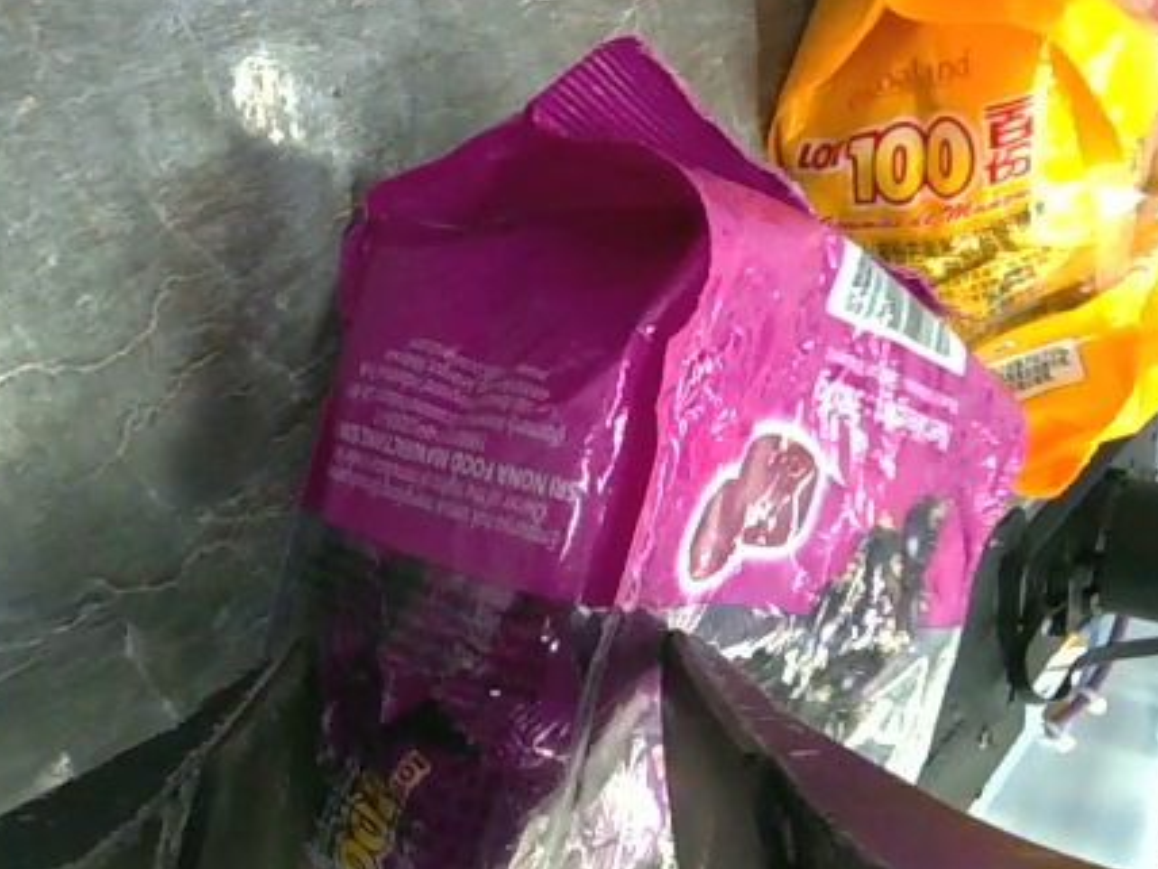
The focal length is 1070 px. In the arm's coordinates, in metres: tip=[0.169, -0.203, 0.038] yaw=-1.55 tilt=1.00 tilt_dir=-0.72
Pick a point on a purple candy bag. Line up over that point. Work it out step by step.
Purple candy bag: at (637, 404)
Where the gripper would land: (487, 664)
Offset right in the image ≈ -0.001 m
Offset up in the image ≈ 0.038 m
Image right, in the arm's axes = (cos(yaw), sin(yaw)) = (cos(-1.55), sin(-1.55)) = (0.021, -1.000)
Image up, in the arm's axes = (-sin(yaw), cos(yaw)) = (1.000, 0.021)
Move = offset right × image right + offset up × image up = -0.001 × (0.021, -1.000) + 0.038 × (1.000, 0.021) = (0.038, 0.002) m
New position = tip + move = (0.169, -0.203) + (0.038, 0.002) = (0.207, -0.201) m
Distance to move = √(0.038² + 0.002²) = 0.038 m
Lined up to begin with (within 0.02 m)? 0.038 ≥ 0.02, so no
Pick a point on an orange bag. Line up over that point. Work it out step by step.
Orange bag: at (1010, 109)
Where the gripper would land: (487, 664)
Offset right in the image ≈ 0.126 m
Offset up in the image ≈ 0.086 m
Image right, in the arm's axes = (cos(yaw), sin(yaw)) = (cos(-1.55), sin(-1.55)) = (0.021, -1.000)
Image up, in the arm's axes = (-sin(yaw), cos(yaw)) = (1.000, 0.021)
Move = offset right × image right + offset up × image up = 0.126 × (0.021, -1.000) + 0.086 × (1.000, 0.021) = (0.089, -0.124) m
New position = tip + move = (0.169, -0.203) + (0.089, -0.124) = (0.258, -0.327) m
Distance to move = √(0.089² + (-0.124)²) = 0.153 m
Lined up to begin with (within 0.02 m)? 0.153 ≥ 0.02, so no
